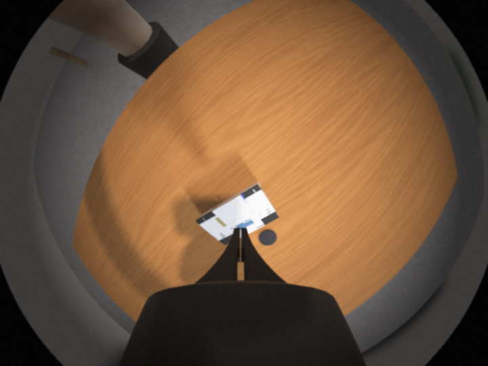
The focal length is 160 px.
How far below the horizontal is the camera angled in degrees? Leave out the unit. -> 80
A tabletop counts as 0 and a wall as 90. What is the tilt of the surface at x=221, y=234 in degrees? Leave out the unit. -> 27
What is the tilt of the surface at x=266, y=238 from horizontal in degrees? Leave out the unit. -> 0
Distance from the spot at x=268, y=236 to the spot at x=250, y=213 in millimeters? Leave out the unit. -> 39
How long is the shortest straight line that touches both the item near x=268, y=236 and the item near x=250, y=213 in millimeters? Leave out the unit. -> 5
